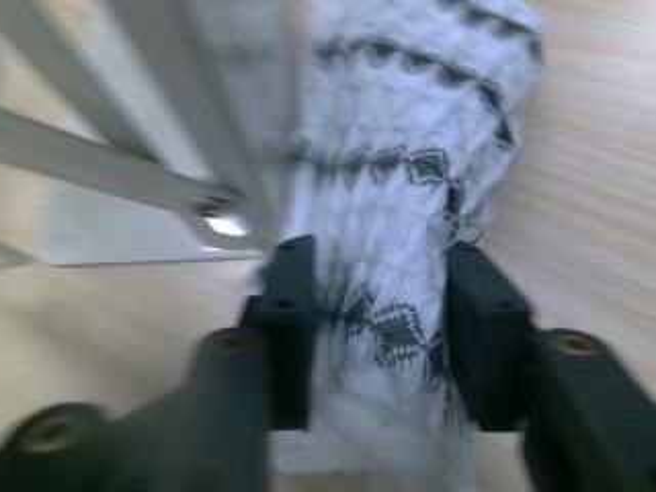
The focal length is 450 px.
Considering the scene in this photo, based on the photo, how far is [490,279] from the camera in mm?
82

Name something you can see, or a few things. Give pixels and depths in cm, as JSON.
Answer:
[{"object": "cloth", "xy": [394, 206], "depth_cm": 9.5}, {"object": "table", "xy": [640, 206], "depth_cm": 13.8}]

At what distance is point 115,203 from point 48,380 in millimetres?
59

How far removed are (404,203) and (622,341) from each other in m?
0.083

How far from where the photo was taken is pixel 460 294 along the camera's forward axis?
8.2 cm

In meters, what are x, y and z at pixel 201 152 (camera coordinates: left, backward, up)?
(0.023, -0.082, 0.017)

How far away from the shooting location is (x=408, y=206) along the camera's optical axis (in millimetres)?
94

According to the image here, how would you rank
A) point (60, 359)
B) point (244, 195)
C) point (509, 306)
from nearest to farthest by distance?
point (509, 306) → point (244, 195) → point (60, 359)

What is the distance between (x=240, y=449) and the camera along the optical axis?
5.1 cm

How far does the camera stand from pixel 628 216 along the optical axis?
138 millimetres

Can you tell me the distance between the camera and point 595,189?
14.1 cm

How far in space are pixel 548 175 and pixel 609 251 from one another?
0.030 meters

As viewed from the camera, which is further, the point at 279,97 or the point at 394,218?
the point at 279,97

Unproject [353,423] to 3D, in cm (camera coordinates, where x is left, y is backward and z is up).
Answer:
(-0.5, -8.7, -3.5)

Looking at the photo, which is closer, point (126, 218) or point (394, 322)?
point (394, 322)

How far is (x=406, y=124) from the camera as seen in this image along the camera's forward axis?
0.348 ft

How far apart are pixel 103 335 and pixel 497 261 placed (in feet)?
0.404

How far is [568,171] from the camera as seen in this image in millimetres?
144
